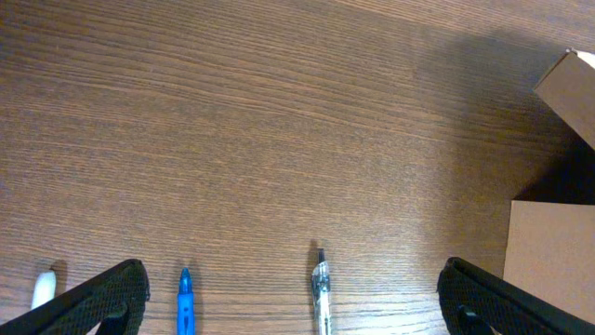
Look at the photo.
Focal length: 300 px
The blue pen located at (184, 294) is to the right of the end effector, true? No.
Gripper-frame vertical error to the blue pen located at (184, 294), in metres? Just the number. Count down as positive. 0.102
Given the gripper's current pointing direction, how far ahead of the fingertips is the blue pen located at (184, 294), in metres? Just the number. 0.081
